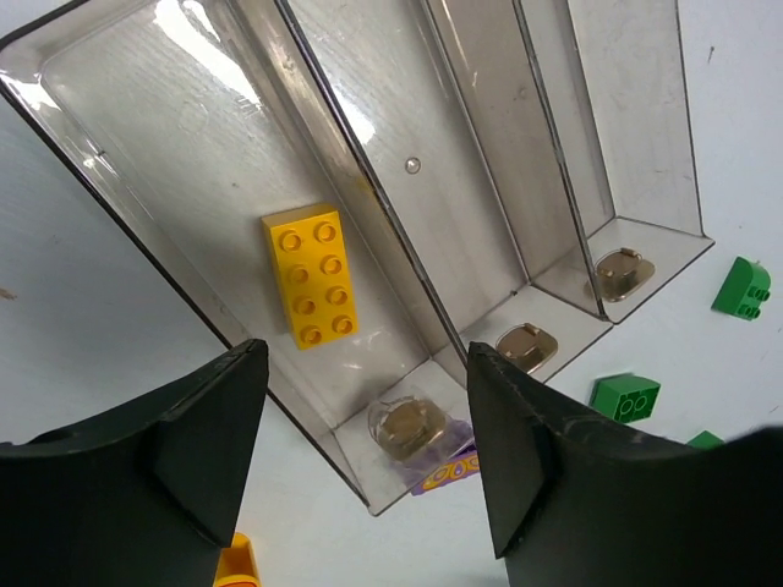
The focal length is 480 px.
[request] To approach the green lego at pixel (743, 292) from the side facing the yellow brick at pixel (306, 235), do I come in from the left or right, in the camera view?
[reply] Left.
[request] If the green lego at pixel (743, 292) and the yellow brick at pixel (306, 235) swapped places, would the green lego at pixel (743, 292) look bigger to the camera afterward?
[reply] Yes.
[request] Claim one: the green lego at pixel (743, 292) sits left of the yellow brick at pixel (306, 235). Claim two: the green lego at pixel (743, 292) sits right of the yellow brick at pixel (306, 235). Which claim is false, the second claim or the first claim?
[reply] The first claim.
